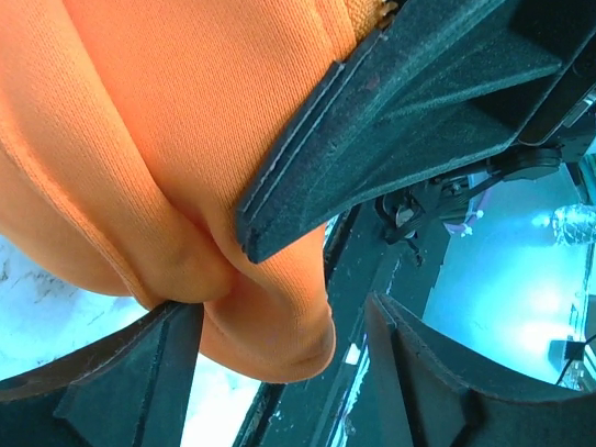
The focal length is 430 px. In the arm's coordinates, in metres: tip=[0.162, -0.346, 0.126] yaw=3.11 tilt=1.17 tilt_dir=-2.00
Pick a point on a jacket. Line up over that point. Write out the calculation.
Jacket: at (112, 112)
Going straight down, the gripper lands at: (149, 306)
Gap right in the image ≈ -0.072 m
Gap up in the image ≈ 0.033 m
Image right, in the arm's axes = (cos(yaw), sin(yaw)) = (cos(3.11), sin(3.11)) = (-1.000, 0.032)
Image up, in the arm's axes = (-sin(yaw), cos(yaw)) = (-0.032, -1.000)
Move = gap right * image right + gap up * image up = -0.072 * (-1.000, 0.032) + 0.033 * (-0.032, -1.000) = (0.071, -0.035) m
New position = tip + move = (0.162, -0.346) + (0.071, -0.035) = (0.233, -0.381) m
Distance to move = sqrt(0.071^2 + (-0.035)^2) = 0.079 m
Lined up before the move (within 0.02 m)? 0.079 >= 0.02, so no
